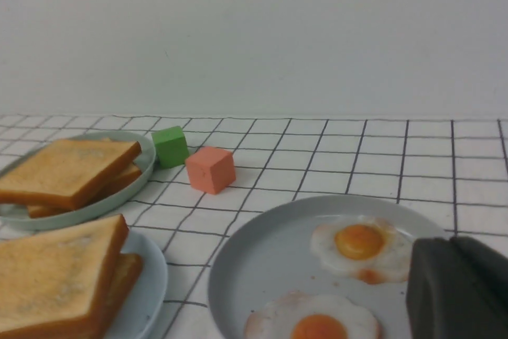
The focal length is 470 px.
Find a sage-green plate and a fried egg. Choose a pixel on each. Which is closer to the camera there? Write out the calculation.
Sage-green plate: pixel (11, 213), depth ≈ 49.2 cm
Fried egg: pixel (304, 316), depth ≈ 32.7 cm
Compare the depths: 32.7 < 49.2
Answer: fried egg
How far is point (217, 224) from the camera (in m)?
0.443
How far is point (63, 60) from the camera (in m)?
0.693
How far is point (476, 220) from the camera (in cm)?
40.0
